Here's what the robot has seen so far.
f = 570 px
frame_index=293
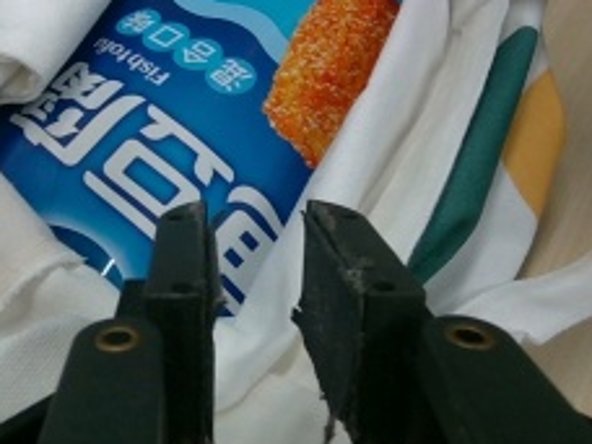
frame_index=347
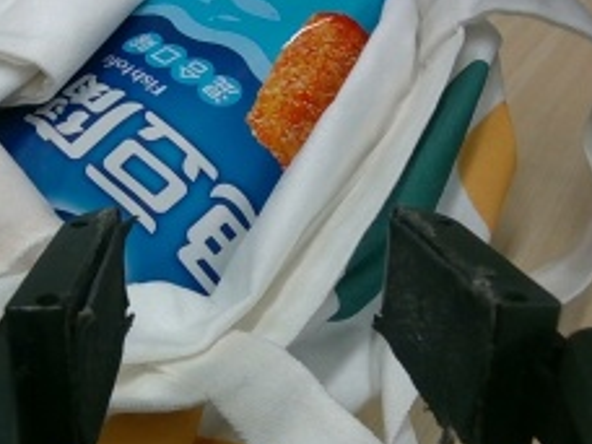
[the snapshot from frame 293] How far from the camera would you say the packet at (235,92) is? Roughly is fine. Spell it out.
seven inches
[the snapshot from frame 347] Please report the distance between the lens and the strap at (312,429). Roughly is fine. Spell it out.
five inches
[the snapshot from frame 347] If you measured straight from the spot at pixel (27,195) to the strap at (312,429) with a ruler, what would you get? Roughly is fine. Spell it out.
five inches
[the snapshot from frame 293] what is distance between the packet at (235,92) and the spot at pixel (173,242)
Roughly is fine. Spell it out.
four inches
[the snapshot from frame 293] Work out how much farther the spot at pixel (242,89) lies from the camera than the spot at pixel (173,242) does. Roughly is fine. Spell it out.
four inches
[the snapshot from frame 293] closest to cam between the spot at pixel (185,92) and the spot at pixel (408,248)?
the spot at pixel (408,248)
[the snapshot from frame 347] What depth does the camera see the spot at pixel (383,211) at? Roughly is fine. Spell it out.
seven inches
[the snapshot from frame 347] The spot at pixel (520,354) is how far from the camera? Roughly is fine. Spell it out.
three inches
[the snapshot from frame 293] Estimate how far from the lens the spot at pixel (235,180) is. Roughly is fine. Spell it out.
seven inches
